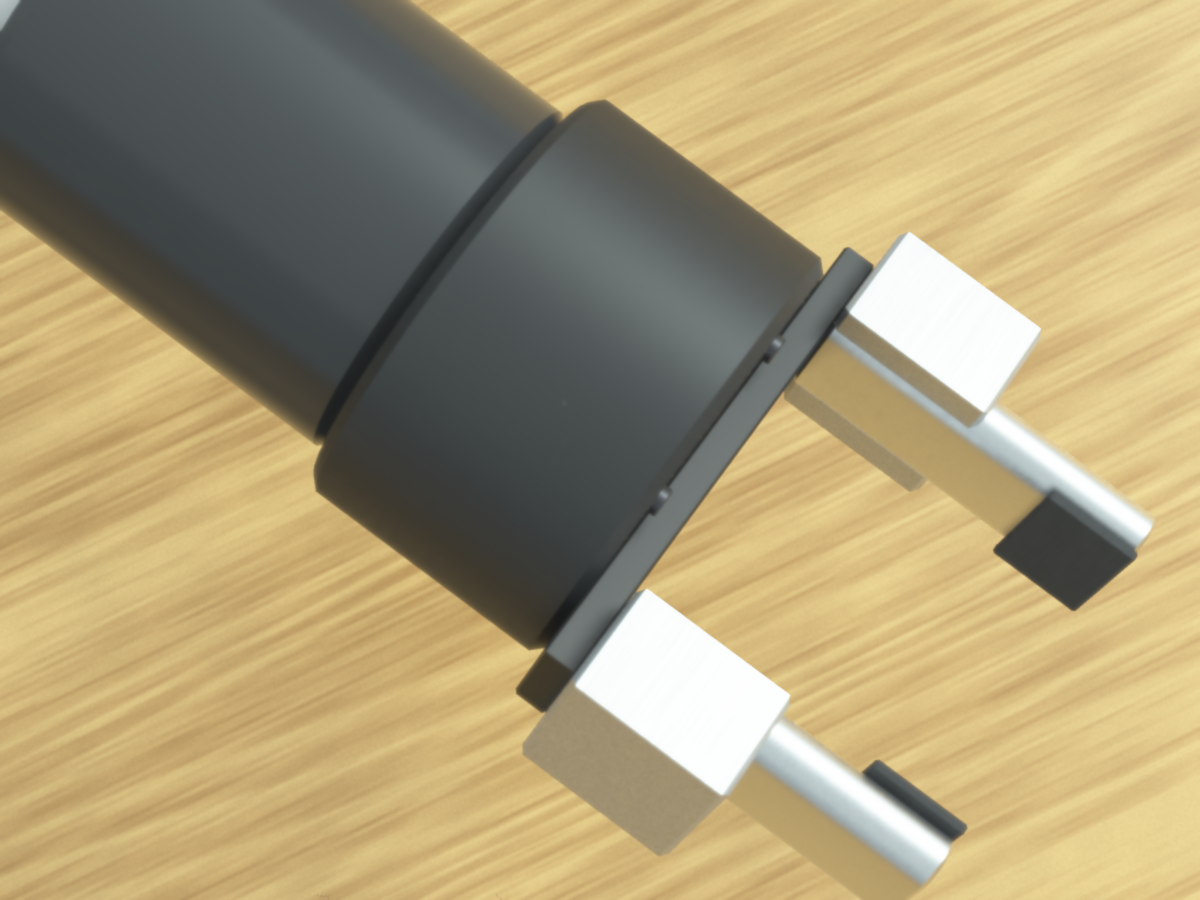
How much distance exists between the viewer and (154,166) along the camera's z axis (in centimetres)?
42.3

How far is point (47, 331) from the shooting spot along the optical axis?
68.3 centimetres

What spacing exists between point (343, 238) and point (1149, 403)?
31.1 centimetres

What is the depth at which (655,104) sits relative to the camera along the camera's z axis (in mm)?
691

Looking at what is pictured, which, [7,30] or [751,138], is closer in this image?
[7,30]

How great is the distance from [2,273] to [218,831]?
0.146m

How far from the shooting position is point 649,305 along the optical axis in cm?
41.5

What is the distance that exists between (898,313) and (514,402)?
0.074m

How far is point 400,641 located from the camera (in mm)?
671

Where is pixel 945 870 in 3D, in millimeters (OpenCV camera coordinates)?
(81, 99, 662)

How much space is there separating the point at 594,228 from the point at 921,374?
0.066 metres

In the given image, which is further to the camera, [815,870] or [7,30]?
[815,870]

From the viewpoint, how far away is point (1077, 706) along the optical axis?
2.192 feet

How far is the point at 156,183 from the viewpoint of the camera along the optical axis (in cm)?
42.4

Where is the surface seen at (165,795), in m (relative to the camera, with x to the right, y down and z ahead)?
(-0.103, 0.082, 0.666)

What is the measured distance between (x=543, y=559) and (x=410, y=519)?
23 millimetres

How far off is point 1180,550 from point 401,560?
18.7 centimetres

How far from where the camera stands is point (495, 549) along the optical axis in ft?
1.391

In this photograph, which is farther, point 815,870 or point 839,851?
point 815,870

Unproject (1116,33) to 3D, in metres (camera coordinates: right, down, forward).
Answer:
(0.127, -0.103, 0.694)

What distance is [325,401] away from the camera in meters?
0.431
